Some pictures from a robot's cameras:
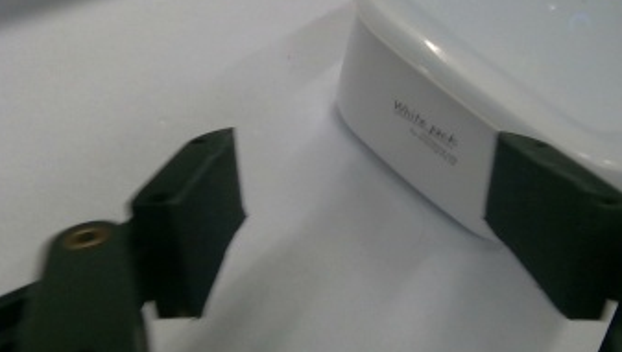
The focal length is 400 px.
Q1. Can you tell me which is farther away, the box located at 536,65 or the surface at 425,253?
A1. The more distant is the surface at 425,253.

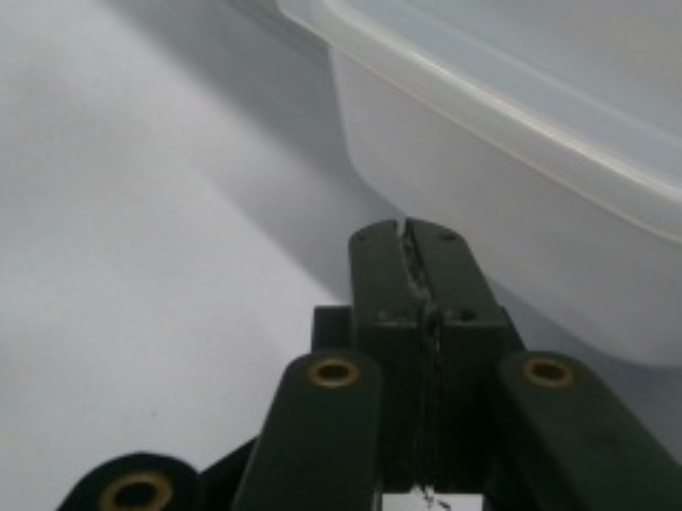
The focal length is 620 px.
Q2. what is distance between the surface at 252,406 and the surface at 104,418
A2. Roughly 4.1 cm in a straight line.

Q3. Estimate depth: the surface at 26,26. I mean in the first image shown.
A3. Around 18.1 cm.

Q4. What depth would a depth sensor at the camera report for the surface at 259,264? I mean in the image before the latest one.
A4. Around 14.0 cm.

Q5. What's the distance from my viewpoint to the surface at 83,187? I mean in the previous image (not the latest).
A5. About 14.6 cm from the camera.

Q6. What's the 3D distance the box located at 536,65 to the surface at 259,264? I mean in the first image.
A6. It comes to 11.5 cm.

